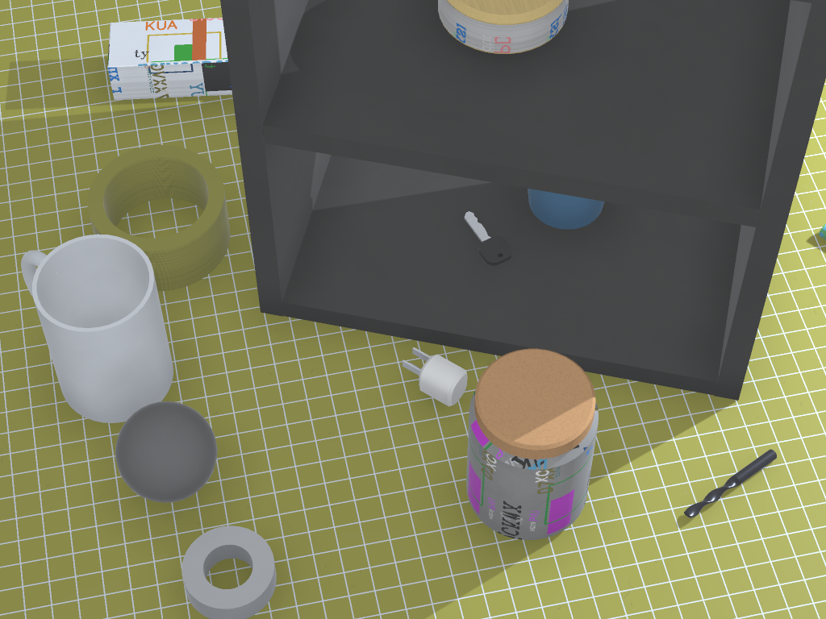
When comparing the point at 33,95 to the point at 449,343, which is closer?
the point at 449,343

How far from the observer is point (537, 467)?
3.529ft

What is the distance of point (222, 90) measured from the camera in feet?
4.538

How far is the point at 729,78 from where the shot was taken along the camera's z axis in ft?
3.665

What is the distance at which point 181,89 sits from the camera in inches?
54.28

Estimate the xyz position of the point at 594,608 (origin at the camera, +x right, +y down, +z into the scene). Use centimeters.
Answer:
(11.6, 19.2, 112.7)

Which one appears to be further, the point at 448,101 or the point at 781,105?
the point at 448,101

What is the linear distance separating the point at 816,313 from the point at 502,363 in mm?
288

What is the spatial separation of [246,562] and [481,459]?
0.175 m

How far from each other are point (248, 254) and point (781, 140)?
1.465 feet

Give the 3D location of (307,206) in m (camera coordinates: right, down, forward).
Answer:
(-0.077, -0.075, 1.278)

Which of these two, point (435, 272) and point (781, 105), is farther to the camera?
point (435, 272)

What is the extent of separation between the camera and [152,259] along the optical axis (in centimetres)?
124.6

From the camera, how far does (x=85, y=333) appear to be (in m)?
1.123

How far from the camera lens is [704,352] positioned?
1.222 m

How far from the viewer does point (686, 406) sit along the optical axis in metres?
1.216

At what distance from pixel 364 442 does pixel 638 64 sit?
31.4cm

